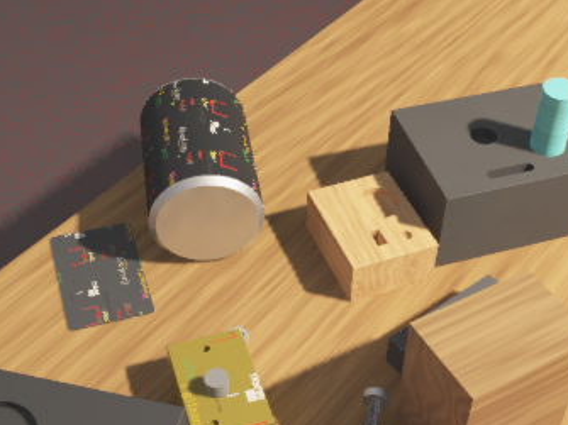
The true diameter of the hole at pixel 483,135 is 0.7 inches.
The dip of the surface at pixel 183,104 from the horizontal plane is 9°.
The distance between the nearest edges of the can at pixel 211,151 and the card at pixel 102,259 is 0.8 inches.
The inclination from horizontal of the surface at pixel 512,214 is 90°.
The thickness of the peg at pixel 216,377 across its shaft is 0.5 inches.
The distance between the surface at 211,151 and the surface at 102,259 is 4.2 inches.
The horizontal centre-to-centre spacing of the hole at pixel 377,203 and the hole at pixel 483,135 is 3.1 inches.
